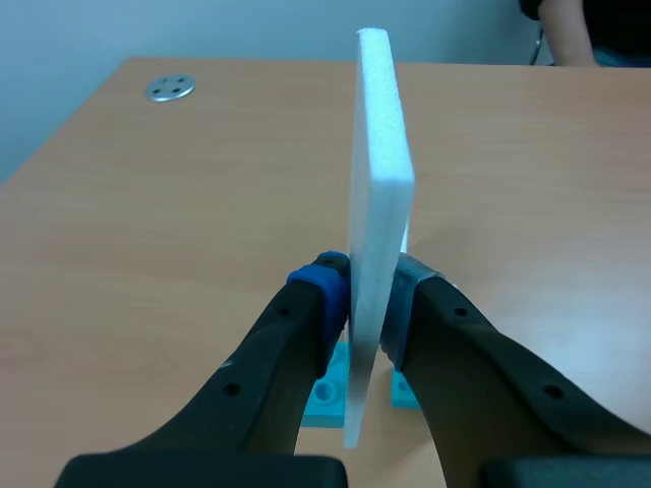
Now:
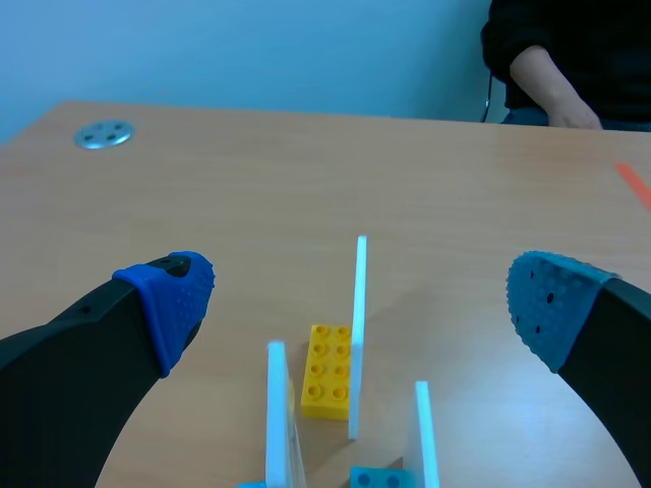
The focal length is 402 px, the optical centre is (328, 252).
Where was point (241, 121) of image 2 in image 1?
[293, 71]
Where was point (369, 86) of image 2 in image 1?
[414, 30]
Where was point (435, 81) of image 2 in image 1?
[483, 22]
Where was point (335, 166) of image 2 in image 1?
hidden
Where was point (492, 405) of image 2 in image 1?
[519, 317]
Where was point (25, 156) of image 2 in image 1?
[106, 109]
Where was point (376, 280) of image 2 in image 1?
[420, 215]
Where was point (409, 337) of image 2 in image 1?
[448, 262]
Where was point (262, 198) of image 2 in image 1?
[317, 144]
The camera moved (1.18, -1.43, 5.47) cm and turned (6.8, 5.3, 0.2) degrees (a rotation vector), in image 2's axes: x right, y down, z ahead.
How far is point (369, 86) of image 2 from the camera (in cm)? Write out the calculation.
Same point in image 1: (414, 30)
Lens distortion: small
Without the rotation = (414, 30) rotated by (-6.8, -5.3, -0.2) degrees = (371, 91)
Disparity in y = 91 − 86 = 5 px, too small to triangulate
Depth by eye ≈ 94.1 cm
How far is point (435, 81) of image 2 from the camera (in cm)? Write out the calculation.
Same point in image 1: (483, 22)
Lens distortion: small
Without the rotation = (483, 22) rotated by (-6.8, -5.3, -0.2) degrees = (434, 87)
Disparity in y = 87 − 81 = 6 px, too small to triangulate
Depth by eye ≈ 97.8 cm
